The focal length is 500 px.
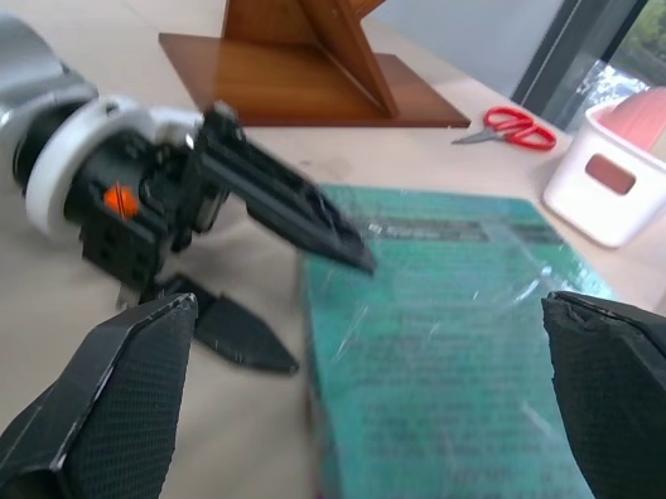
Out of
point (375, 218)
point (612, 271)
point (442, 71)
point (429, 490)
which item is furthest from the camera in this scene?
point (442, 71)

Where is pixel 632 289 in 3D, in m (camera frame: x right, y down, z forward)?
(0.235, 0.031, 0.393)

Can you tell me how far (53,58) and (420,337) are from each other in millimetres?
198

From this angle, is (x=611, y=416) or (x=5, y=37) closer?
(x=611, y=416)

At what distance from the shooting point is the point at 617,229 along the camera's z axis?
1.364ft

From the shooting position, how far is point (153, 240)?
18.6 centimetres

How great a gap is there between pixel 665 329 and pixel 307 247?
14.0cm

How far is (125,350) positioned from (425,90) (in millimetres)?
571

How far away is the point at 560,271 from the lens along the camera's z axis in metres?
0.31

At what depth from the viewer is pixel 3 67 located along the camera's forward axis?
0.19 m

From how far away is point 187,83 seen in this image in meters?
0.41

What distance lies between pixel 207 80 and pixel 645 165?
0.36m

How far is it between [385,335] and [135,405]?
0.16 m

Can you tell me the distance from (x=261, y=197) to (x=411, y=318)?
95 millimetres

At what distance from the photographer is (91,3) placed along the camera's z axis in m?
0.48

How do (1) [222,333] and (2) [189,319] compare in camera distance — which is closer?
(2) [189,319]

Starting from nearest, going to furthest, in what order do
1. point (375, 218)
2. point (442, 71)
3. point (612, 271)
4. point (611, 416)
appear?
1. point (611, 416)
2. point (375, 218)
3. point (612, 271)
4. point (442, 71)

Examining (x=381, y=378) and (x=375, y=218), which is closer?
(x=381, y=378)

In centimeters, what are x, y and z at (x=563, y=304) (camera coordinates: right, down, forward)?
(4.4, 1.1, 9.6)

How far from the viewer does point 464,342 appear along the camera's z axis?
23.5cm

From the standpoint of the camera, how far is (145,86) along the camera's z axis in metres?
0.39

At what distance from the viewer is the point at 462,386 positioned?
0.704 feet

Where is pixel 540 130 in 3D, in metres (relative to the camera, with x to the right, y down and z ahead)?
(0.245, -0.141, 0.595)
